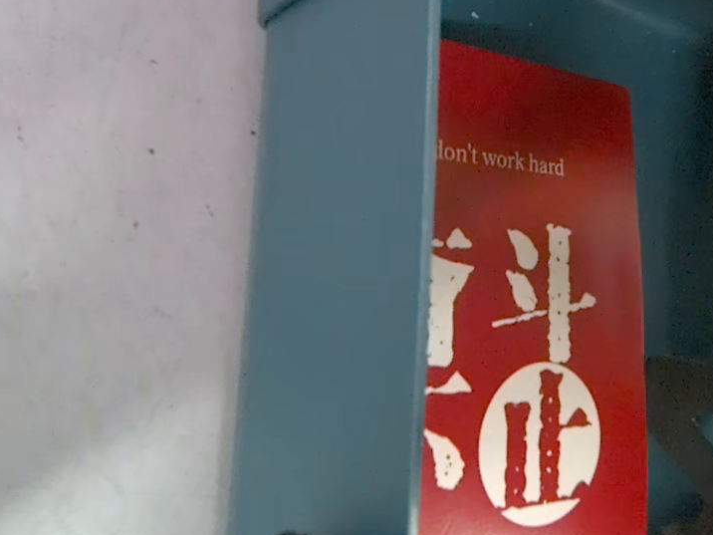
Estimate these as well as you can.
What distance is there between pixel x=375, y=438 and pixel x=19, y=1, in cm? Answer in a sentence. -> The actual distance between pixel x=375, y=438 and pixel x=19, y=1 is close to 8.9 cm.
What depth would a depth sensor at the camera report for pixel x=268, y=57, in cm? Tell me briefly. -> The depth of pixel x=268, y=57 is 13.1 cm.
How much distance lies between pixel x=464, y=407 and pixel x=617, y=375, point to point, in cm? Tell me briefly. -> The estimated distance from pixel x=617, y=375 to pixel x=464, y=407 is 4.4 cm.
How far away from the viewer does pixel x=582, y=235 sit, in cm? Tell me briefly. -> The camera depth at pixel x=582, y=235 is 15.6 cm.
Estimate the camera's range to pixel x=617, y=375. [cm] Tell me briefly. -> Pixel x=617, y=375 appears at a camera distance of 15.9 cm.
What's the z-distance of pixel x=464, y=407 from the camera, in cm? Tell me briefly. -> From the lens, pixel x=464, y=407 is about 14.2 cm away.
How much deeper does pixel x=638, y=472 sit in the image than pixel x=19, y=1, in cm? Answer in a sentence. -> Along the optical axis, pixel x=638, y=472 is offset behind pixel x=19, y=1 by 4.4 cm.
Straight-line distance, pixel x=638, y=472 to pixel x=268, y=57, in cm? Tell me briefly. -> Pixel x=638, y=472 and pixel x=268, y=57 sit about 12.5 cm from each other.
